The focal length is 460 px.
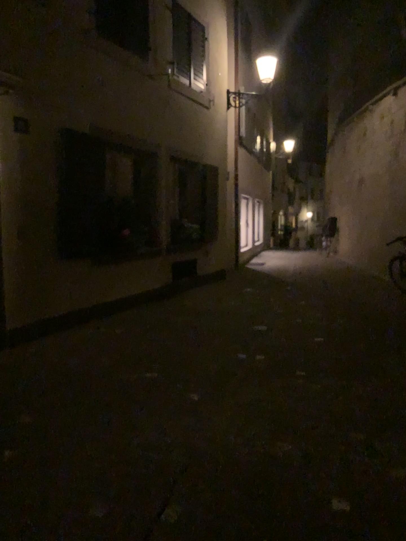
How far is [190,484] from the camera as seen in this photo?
2.58 m

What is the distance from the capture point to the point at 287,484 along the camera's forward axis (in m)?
2.54

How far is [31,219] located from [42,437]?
8.75ft

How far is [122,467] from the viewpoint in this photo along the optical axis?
2717mm

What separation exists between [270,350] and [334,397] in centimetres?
134

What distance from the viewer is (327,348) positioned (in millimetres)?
4926

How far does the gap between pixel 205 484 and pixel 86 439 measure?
2.90 ft

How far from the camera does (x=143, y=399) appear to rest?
3641mm

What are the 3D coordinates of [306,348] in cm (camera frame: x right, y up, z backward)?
(114, -92, -497)

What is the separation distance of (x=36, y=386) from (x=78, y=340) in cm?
120

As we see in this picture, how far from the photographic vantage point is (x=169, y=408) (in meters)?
3.52

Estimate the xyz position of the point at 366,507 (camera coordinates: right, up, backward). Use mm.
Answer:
(830, -1231, -2311)

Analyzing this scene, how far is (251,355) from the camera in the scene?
4.84 meters

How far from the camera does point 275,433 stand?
312cm

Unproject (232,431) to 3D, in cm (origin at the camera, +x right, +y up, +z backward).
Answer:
(21, -116, -317)

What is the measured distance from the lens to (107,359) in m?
4.45

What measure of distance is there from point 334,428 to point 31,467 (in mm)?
1969
